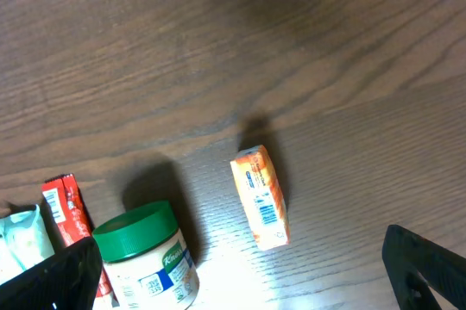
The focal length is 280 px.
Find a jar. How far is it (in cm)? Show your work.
Location: (147, 263)
Edge pixels: (109, 278), (186, 248)
Size in the image = √((186 - 109)² + (278 - 248)²) = 83 px
True size ≈ 6.2 cm
Depth = focal length × true size / size in the image = 280 × 6.2 / 83 = 20.9 cm
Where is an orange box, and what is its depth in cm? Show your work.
Location: (255, 177)
Edge pixels: (243, 204), (280, 192)
Size in the image = √((280 - 243)² + (204 - 192)²) = 39 px
True size ≈ 3.0 cm
Depth = focal length × true size / size in the image = 280 × 3.0 / 39 = 21.5 cm
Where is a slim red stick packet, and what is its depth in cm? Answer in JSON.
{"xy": [59, 189], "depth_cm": 26.9}
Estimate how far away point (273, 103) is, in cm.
25.2
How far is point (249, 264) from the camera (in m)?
0.272
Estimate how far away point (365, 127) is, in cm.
24.9
